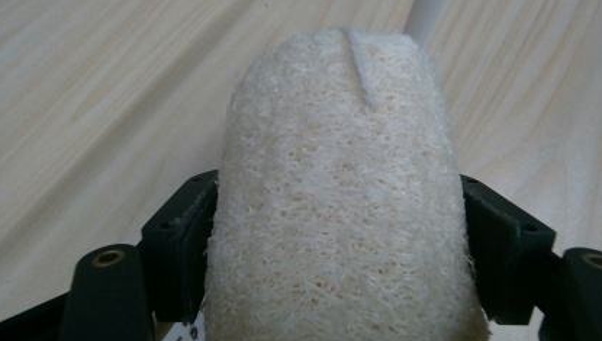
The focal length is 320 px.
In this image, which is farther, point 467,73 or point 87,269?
point 467,73

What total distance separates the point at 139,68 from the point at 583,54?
212 millimetres

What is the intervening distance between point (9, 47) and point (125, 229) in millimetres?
116

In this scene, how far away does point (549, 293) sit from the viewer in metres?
0.060

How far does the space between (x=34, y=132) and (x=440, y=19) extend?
0.198 m

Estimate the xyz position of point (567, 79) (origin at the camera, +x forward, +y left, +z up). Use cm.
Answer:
(14.5, -12.4, 4.2)

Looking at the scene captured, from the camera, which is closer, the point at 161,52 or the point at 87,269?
the point at 87,269

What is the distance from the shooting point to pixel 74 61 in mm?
151

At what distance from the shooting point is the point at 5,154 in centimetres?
13.4

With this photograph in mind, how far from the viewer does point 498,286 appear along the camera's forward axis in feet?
0.220

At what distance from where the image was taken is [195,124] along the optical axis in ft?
0.456

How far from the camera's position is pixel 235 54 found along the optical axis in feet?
0.497

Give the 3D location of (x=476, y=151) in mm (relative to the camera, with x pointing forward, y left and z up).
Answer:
(133, -75, 8)

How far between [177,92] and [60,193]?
6.4 cm

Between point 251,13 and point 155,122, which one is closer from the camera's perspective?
point 155,122

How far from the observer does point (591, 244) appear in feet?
0.391

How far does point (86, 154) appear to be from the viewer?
0.440ft

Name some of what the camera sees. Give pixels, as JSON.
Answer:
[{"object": "cream loofah sponge", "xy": [335, 193]}]
